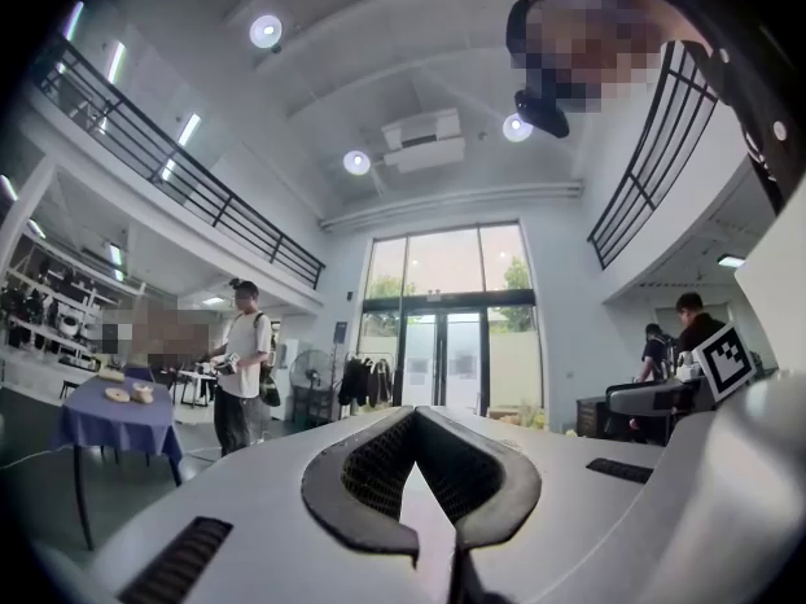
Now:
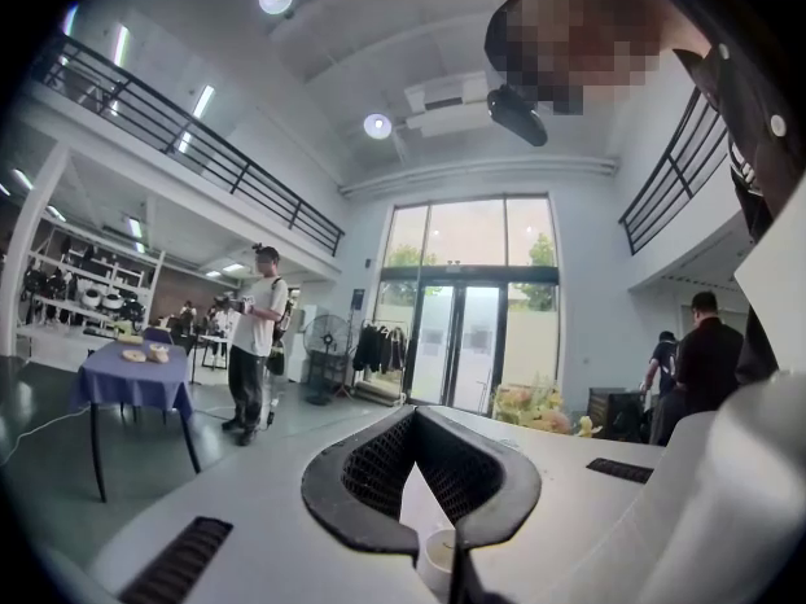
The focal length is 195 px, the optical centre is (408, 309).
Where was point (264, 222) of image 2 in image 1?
[246, 256]
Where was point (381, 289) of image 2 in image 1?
[363, 321]
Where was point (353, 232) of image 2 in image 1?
[333, 265]
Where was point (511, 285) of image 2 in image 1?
[490, 309]
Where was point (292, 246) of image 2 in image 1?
[273, 280]
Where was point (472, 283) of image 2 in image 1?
[453, 310]
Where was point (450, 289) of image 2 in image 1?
[432, 317]
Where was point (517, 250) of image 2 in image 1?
[493, 275]
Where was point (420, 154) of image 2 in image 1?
[397, 188]
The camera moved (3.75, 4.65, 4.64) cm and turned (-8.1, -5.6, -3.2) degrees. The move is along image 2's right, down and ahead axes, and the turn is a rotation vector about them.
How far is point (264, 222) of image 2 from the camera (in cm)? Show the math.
In image 1: (246, 256)
Lens distortion: too large to triangulate
Estimated depth ≈ 254.5 cm
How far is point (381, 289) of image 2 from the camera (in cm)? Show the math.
In image 1: (363, 321)
Lens distortion: small
Corrected for the turn = (363, 321) rotated by (8.1, 5.6, 3.2) degrees = (383, 291)
Shift in x = 383 - 381 = 2 px, too small to triangulate
Estimated depth ≈ 404.9 cm
